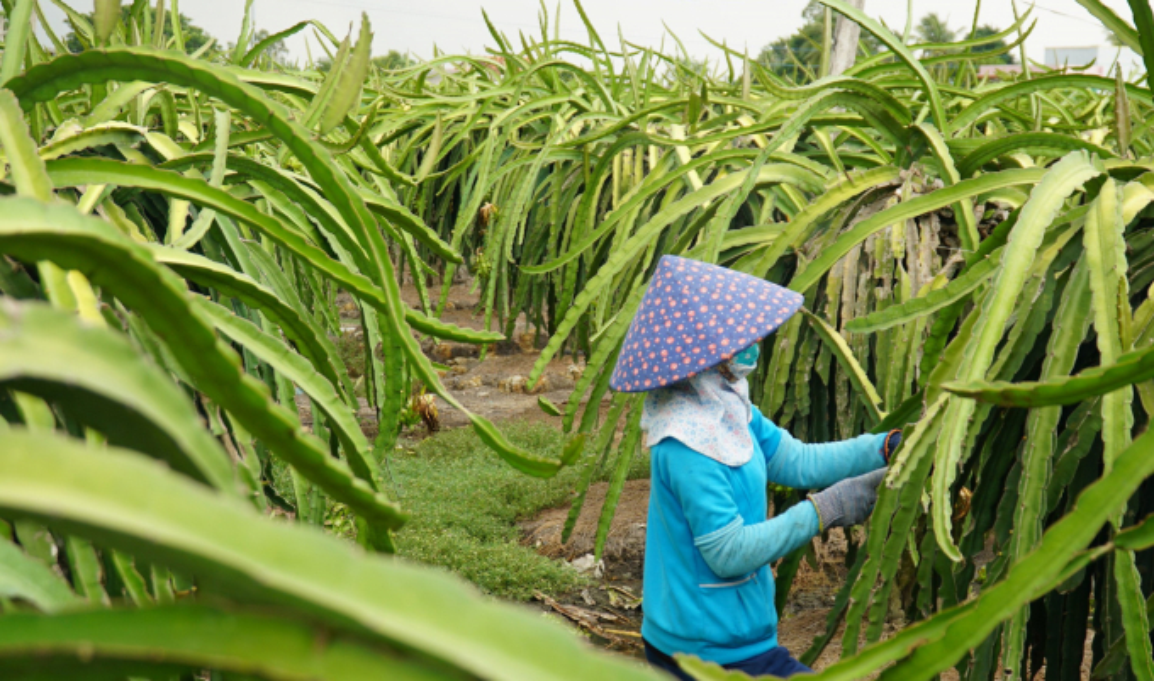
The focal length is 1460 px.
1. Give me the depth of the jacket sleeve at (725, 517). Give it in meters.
Close to 2.893 m.
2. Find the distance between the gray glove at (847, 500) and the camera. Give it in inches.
115.3 in or so.
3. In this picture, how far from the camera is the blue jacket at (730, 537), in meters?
The depth is 2.873 m.
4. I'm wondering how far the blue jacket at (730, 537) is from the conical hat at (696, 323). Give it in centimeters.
About 42.7 cm.
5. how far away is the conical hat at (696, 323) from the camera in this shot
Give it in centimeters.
289.2 cm from the camera.
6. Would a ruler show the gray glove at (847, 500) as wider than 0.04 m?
yes
